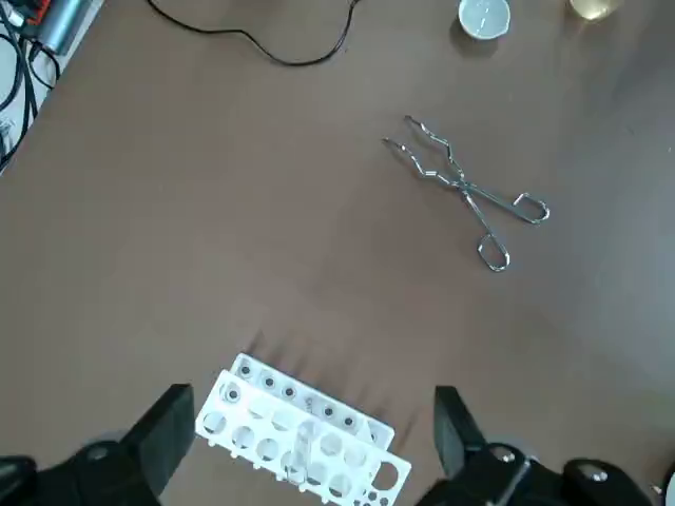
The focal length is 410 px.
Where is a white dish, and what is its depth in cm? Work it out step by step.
Pixel: (483, 18)
Opposite edges: (459, 20), (509, 20)
Size in pixels = 509 - 459 = 50 px
True size ≈ 6.6 cm
Depth = focal length · true size / size in pixels = 410 · 6.6 / 50 = 54.1 cm
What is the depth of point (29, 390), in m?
0.496
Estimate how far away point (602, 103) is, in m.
0.545
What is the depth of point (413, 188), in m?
0.528
